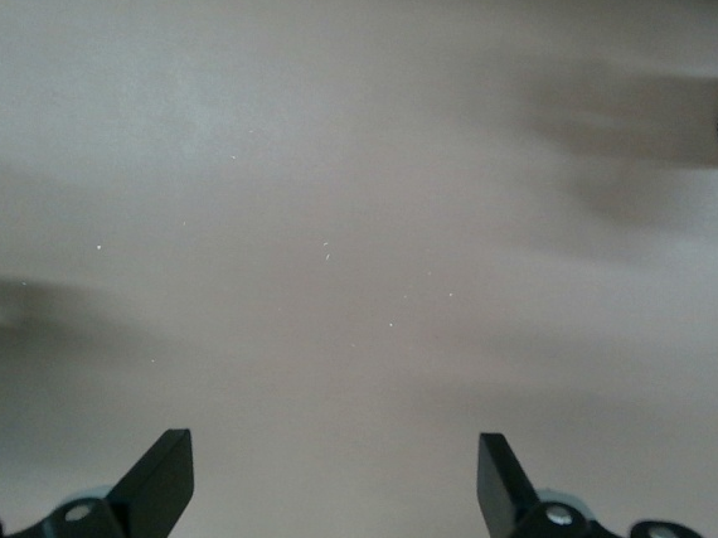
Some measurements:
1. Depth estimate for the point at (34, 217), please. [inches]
23
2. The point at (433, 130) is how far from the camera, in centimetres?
54
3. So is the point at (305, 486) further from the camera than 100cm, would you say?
Nope
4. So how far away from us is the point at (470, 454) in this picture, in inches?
23
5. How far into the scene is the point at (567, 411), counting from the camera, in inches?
23
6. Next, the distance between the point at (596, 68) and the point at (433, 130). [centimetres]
19
